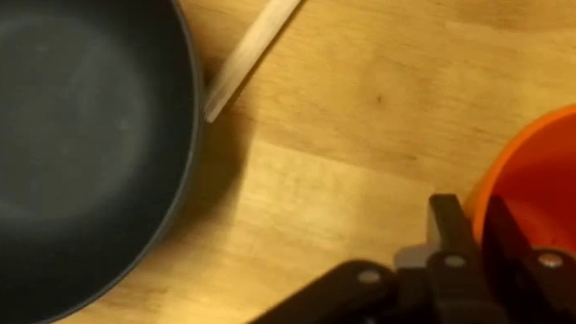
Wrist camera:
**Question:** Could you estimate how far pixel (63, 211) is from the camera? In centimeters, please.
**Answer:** ~29.3 centimeters

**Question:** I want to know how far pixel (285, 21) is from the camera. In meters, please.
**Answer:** ~0.276 meters

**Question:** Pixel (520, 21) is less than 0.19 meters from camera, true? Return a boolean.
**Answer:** false

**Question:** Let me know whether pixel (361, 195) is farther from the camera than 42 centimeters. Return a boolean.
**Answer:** false

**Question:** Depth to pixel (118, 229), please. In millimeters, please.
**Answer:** ~279 millimeters

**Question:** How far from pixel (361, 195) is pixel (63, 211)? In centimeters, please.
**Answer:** ~13.7 centimeters

